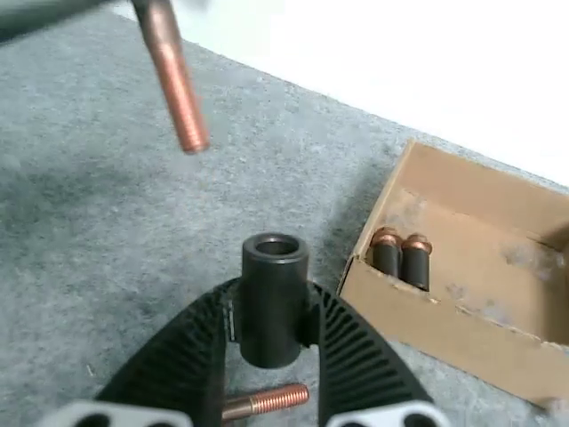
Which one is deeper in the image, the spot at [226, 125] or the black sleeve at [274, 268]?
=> spot at [226, 125]
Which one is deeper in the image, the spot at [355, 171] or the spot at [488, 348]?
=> spot at [355, 171]
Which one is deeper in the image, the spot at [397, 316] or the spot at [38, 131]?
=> spot at [38, 131]
